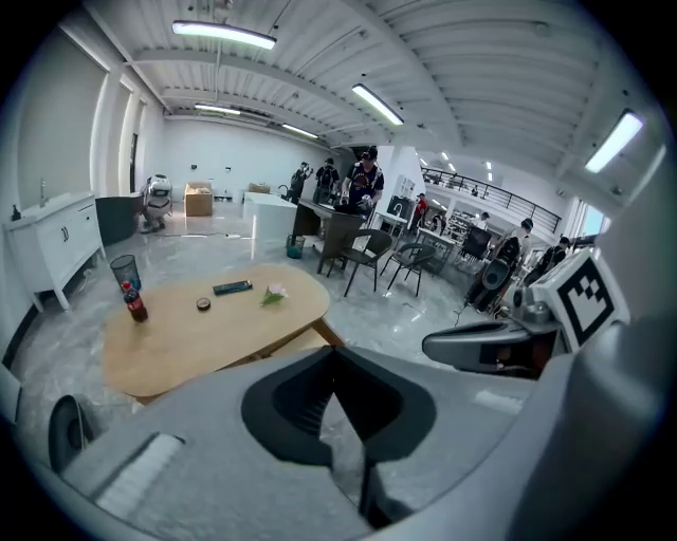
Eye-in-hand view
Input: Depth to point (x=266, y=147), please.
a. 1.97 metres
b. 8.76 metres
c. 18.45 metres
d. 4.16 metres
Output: d. 4.16 metres
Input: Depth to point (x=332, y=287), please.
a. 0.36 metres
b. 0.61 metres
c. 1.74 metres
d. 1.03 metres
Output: c. 1.74 metres
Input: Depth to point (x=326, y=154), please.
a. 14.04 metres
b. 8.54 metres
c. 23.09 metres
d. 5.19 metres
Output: d. 5.19 metres
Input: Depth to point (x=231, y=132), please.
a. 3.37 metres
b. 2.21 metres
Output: a. 3.37 metres
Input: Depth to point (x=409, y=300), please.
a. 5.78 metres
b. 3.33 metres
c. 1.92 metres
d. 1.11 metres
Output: c. 1.92 metres
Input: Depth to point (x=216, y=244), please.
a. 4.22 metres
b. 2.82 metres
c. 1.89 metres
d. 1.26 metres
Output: c. 1.89 metres
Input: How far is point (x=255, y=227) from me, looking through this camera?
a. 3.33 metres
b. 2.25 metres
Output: b. 2.25 metres
